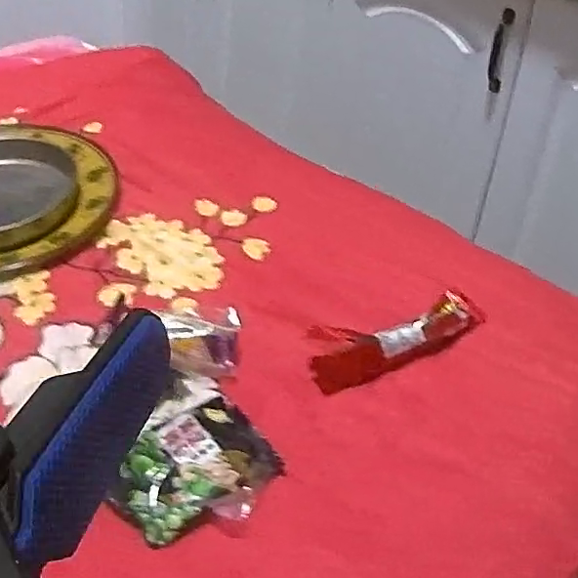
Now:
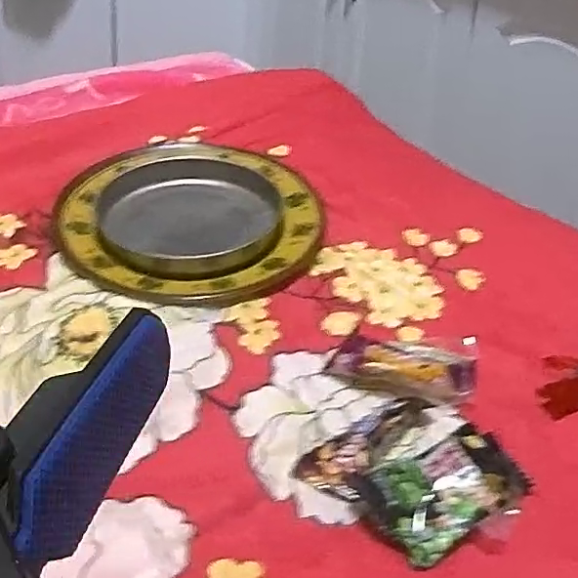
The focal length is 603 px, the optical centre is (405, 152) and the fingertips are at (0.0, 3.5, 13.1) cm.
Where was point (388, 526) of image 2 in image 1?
[121, 500]
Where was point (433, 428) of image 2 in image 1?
[188, 400]
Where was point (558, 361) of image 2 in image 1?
[325, 332]
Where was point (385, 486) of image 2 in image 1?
[124, 458]
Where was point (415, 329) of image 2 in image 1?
[190, 300]
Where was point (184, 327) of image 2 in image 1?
out of view
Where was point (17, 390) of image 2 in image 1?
out of view
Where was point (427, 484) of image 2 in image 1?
[165, 458]
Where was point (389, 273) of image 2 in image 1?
[171, 244]
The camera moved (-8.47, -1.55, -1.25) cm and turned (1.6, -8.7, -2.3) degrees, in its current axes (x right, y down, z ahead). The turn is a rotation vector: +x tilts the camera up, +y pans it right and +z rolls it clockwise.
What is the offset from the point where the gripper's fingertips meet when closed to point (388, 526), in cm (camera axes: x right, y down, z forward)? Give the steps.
Same point in image 1: (121, 500)
Lens distortion: too large to triangulate
Depth ~ 22.3 cm
Right of the camera ~ -0.8 cm
Down from the camera ~ 16.1 cm
Offset = (right, down, depth) - fingertips = (-0.8, 16.1, 22.3) - (0.0, 3.5, 13.1) = (-0.8, 12.6, 9.2) cm
Would closing now pinch that exact spot? no
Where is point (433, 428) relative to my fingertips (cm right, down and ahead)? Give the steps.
Same point in image 1: (188, 400)
Lens distortion: too large to triangulate
Depth ~ 28.9 cm
Right of the camera ~ 1.5 cm
Down from the camera ~ 14.3 cm
Offset = (right, down, depth) - fingertips = (1.5, 14.3, 28.9) - (0.0, 3.5, 13.1) = (1.5, 10.8, 15.8) cm
Would closing now pinch that exact spot? no
